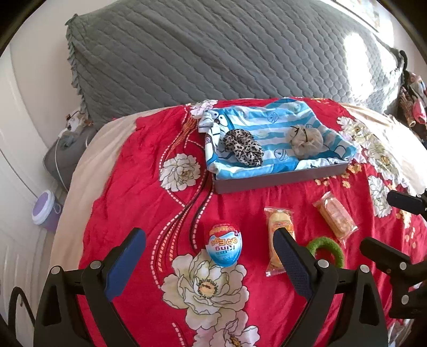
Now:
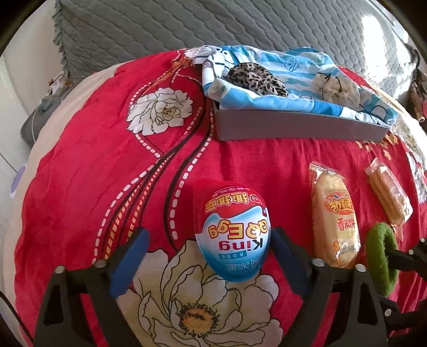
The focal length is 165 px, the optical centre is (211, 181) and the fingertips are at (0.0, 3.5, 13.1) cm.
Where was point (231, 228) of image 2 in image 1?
[219, 241]
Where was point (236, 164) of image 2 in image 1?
[226, 209]
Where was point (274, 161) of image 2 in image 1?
[248, 205]
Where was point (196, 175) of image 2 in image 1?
[205, 216]
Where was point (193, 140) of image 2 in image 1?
[202, 195]
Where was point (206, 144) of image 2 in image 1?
[210, 196]
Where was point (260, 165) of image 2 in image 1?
[239, 208]
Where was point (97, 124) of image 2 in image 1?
[138, 181]
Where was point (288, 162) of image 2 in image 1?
[257, 204]
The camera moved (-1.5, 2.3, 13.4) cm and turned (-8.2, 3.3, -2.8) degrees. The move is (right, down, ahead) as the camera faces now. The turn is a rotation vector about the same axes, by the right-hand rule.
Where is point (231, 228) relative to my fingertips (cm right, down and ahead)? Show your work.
Match in image 1: (219, 241)
Lens distortion: small
Without the rotation = (219, 241) rotated by (8.2, -3.3, 2.8) degrees = (207, 215)
Parallax in x = 207 − 231 = -24 px
Pixels from centre = 207 − 211 = -4 px
Depth = (focal length × move right − pixels from centre × move ahead) ÷ parallax = (165 × (-1.5) − (-4) × 13.4) ÷ (-24) = (-247.5 − (-53.6)) ÷ (-24) = -193.9 ÷ (-24) = 8.1 cm
Right of the camera = (x − centre x) × depth ÷ focal length = (231 − 211) × 8.1 ÷ 165 = 1.0 cm
Down from the camera = (y − centre y) × depth ÷ focal length = (228 − 181) × 8.1 ÷ 165 = 2.3 cm
From the fingertips = (right, down, depth) − fingertips = (1.0, 2.3, 8.1) − (0.0, 3.5, 13.1) = (1.0, -1.2, -5.0) cm
Would closing now pinch that exact spot? no
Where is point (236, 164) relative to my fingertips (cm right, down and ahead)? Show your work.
Match in image 1: (226, 209)
Lens distortion: small
Without the rotation = (226, 209) rotated by (8.2, -3.3, 2.8) degrees = (216, 186)
Parallax in y = 186 − 164 = 22 px
Pixels from centre = 186 − 181 = 5 px
Depth = (focal length × move down − pixels from centre × move ahead) ÷ parallax = (165 × 2.3 − 5 × 13.4) ÷ 22 = (379.5 − 67) ÷ 22 = 312.5 ÷ 22 = 14.2 cm
Right of the camera = (x − centre x) × depth ÷ focal length = (236 − 211) × 14.2 ÷ 165 = 2.2 cm
Down from the camera = (y − centre y) × depth ÷ focal length = (164 − 181) × 14.2 ÷ 165 = -1.5 cm
From the fingertips = (right, down, depth) − fingertips = (2.2, -1.5, 14.2) − (0.0, 3.5, 13.1) = (2.2, -5.0, 1.1) cm
Would closing now pinch that exact spot? no
